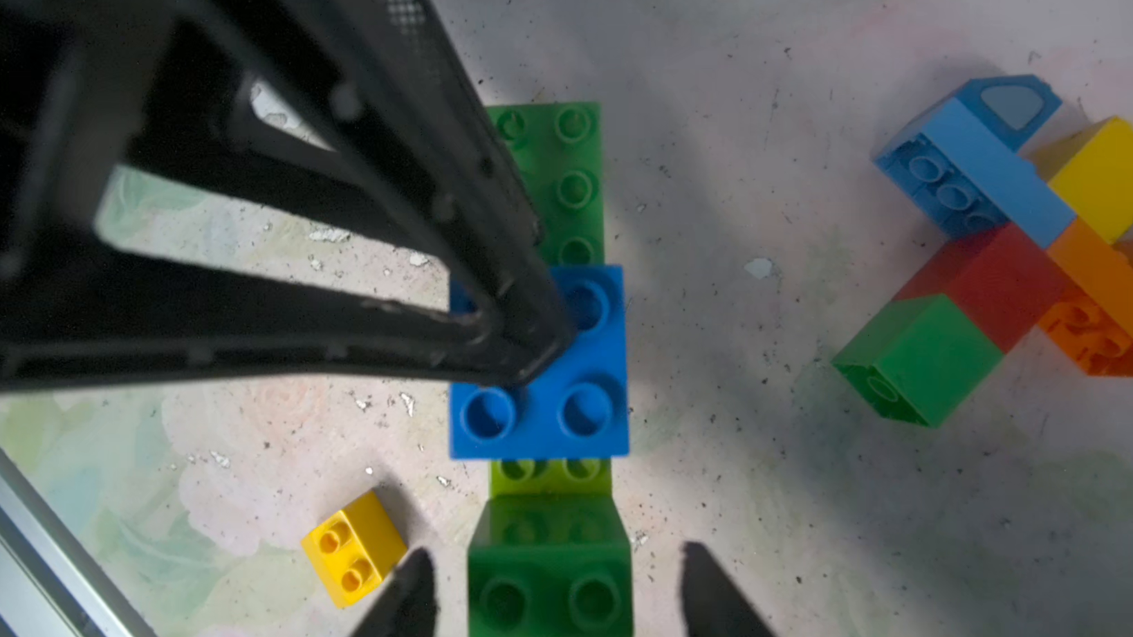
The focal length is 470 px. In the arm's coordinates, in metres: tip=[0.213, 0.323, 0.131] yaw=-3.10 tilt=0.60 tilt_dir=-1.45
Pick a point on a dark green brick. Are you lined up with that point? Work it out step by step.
Dark green brick: at (547, 594)
Where the gripper would land, going straight down: (550, 566)
Error right in the image ≈ 0.001 m
Error up in the image ≈ 0.002 m
Image right, in the arm's axes = (cos(yaw), sin(yaw)) = (cos(-3.10), sin(-3.10)) = (-0.999, -0.042)
Image up, in the arm's axes = (-sin(yaw), cos(yaw)) = (0.042, -0.999)
Move = error right * image right + error up * image up = 0.001 * (-0.999, -0.042) + 0.002 * (0.042, -0.999) = (-0.001, -0.002) m
Goal = tip + move = (0.213, 0.323) + (-0.001, -0.002) = (0.212, 0.321) m
Length of the move = sqrt((-0.001)^2 + (-0.002)^2) = 0.002 m
Lined up (within 0.02 m)? 0.002 < 0.02, so yes
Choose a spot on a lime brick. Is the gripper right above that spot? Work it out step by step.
Lime brick: at (547, 474)
Where the gripper would land, going straight down: (550, 566)
Error right in the image ≈ 0.000 m
Error up in the image ≈ 0.016 m
Image right, in the arm's axes = (cos(yaw), sin(yaw)) = (cos(-3.10), sin(-3.10)) = (-0.999, -0.042)
Image up, in the arm's axes = (-sin(yaw), cos(yaw)) = (0.042, -0.999)
Move = error right * image right + error up * image up = 0.000 * (-0.999, -0.042) + 0.016 * (0.042, -0.999) = (0.001, -0.016) m
Goal = tip + move = (0.213, 0.323) + (0.001, -0.016) = (0.214, 0.307) m
Length of the move = sqrt(0.001^2 + (-0.016)^2) = 0.016 m
Lined up (within 0.02 m)? 0.016 < 0.02, so yes
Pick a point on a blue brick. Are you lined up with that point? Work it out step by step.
Blue brick: at (566, 373)
Where the gripper would land, going straight down: (550, 566)
Error right in the image ≈ 0.005 m
Error up in the image ≈ 0.037 m
Image right, in the arm's axes = (cos(yaw), sin(yaw)) = (cos(-3.10), sin(-3.10)) = (-0.999, -0.042)
Image up, in the arm's axes = (-sin(yaw), cos(yaw)) = (0.042, -0.999)
Move = error right * image right + error up * image up = 0.005 * (-0.999, -0.042) + 0.037 * (0.042, -0.999) = (-0.003, -0.037) m
Goal = tip + move = (0.213, 0.323) + (-0.003, -0.037) = (0.210, 0.286) m
Length of the move = sqrt((-0.003)^2 + (-0.037)^2) = 0.037 m
Lined up (within 0.02 m)? 0.037 >= 0.02, so no
